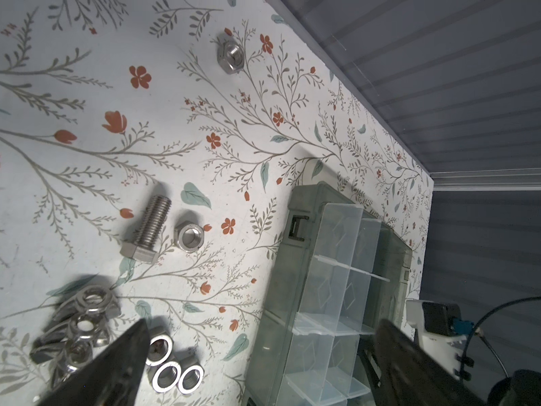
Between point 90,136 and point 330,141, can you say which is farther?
point 330,141

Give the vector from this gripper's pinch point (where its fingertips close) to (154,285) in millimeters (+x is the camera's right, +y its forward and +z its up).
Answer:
(-95, 97, -15)

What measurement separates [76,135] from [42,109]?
0.02 metres

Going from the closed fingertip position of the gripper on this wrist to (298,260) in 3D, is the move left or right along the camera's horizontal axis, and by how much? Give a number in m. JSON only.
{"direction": "right", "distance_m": 0.033}

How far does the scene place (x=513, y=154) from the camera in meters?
0.49

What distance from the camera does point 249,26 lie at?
242 mm

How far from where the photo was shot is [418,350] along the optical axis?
0.257 ft

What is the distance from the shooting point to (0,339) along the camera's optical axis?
133 millimetres

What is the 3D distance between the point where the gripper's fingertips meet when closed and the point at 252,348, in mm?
198

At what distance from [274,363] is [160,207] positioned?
0.18 m

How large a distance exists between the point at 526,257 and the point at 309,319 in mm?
576

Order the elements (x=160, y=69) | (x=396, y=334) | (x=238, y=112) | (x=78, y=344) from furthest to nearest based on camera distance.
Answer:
(x=238, y=112), (x=160, y=69), (x=78, y=344), (x=396, y=334)

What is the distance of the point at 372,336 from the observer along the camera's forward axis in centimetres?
34.4

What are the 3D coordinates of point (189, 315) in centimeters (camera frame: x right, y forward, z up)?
(-7.7, 21.2, -9.9)

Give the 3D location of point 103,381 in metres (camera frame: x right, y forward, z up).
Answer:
(-0.050, 0.066, -0.050)

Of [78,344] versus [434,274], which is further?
[434,274]

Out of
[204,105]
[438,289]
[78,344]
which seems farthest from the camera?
[438,289]

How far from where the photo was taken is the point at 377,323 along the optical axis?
370 millimetres

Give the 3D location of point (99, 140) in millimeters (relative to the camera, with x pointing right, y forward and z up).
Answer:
(-125, 162, 43)

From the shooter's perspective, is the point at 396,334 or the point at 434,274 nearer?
the point at 396,334

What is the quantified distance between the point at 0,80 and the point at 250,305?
0.26 metres

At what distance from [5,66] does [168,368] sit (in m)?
0.23

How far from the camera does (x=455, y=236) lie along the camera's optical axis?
622mm

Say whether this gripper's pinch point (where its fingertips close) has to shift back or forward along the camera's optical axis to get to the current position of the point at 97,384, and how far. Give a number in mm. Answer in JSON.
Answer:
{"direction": "back", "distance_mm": 30}

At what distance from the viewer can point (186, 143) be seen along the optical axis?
7.99 inches

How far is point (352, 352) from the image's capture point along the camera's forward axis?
0.29 metres

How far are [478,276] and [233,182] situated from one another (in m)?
0.66
